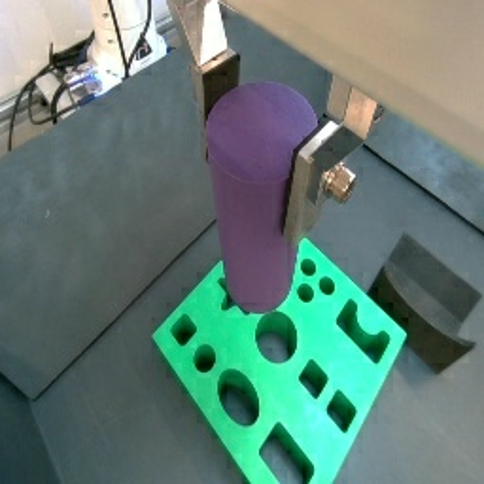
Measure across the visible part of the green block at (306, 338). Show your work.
Physical size ≈ 22.4 cm
Endpoints: (218, 431), (356, 287)
Size in pixels = √((356 - 218)² + (431 - 287)²) = 199 px
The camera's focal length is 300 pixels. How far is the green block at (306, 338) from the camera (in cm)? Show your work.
Depth = focal length × physical size / size in pixels = 300 × 22.4 / 199 = 33.8 cm
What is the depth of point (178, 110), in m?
0.45
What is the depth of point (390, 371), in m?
0.39
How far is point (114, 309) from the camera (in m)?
0.41
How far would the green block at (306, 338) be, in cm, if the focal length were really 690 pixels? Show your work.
Depth = focal length × physical size / size in pixels = 690 × 22.4 / 199 = 77.7 cm
